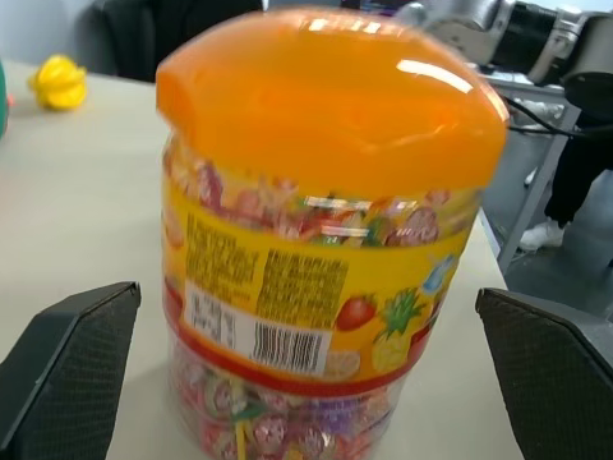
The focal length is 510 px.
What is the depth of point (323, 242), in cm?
12.9
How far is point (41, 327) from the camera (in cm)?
7.1
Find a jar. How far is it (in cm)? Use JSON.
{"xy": [336, 145], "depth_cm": 11.7}
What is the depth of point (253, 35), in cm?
13.6
